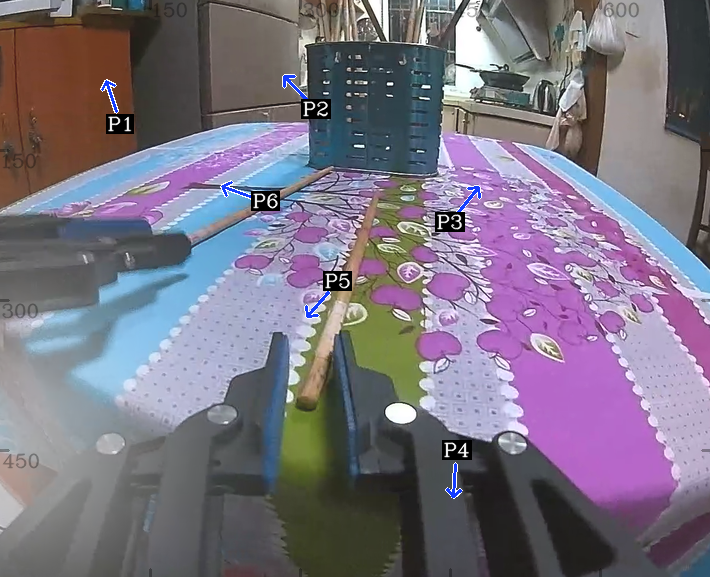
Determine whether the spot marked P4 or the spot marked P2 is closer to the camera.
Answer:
spot marked P4
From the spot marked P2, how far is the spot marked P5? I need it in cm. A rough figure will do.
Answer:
133
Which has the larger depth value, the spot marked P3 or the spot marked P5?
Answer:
spot marked P3
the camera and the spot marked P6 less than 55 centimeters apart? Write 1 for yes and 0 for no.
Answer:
1
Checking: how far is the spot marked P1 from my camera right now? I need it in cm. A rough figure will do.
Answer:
73
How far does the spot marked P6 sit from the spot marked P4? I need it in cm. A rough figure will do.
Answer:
33
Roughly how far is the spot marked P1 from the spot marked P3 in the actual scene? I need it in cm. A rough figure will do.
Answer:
103
